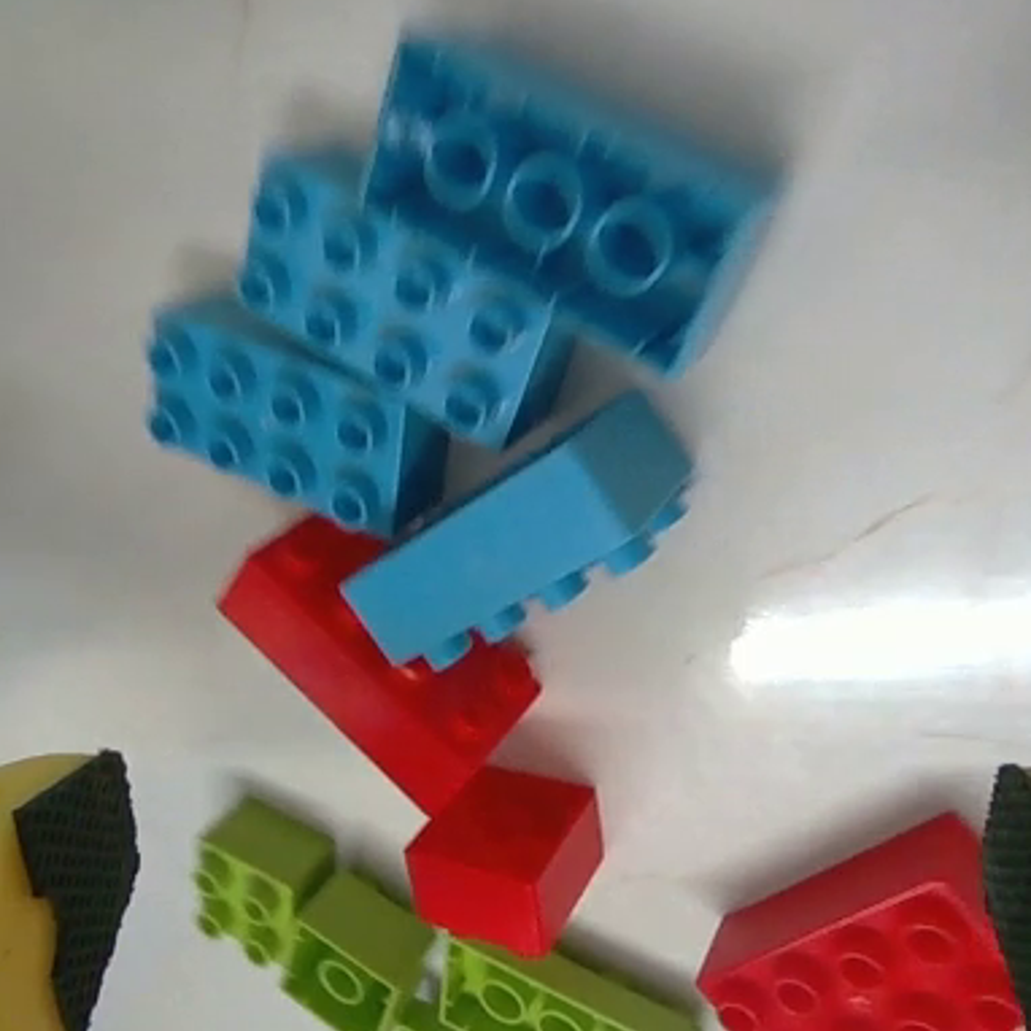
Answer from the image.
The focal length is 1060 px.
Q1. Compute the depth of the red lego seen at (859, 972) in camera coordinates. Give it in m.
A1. 0.194 meters.

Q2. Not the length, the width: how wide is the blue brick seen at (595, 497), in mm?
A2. 24 millimeters.

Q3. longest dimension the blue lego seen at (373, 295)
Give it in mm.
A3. 66 millimeters.

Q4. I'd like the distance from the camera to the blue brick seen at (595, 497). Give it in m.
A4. 0.172 meters.

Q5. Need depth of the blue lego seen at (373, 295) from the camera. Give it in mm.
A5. 192 millimeters.

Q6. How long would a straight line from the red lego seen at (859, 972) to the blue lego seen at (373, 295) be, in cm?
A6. 15.3 centimeters.

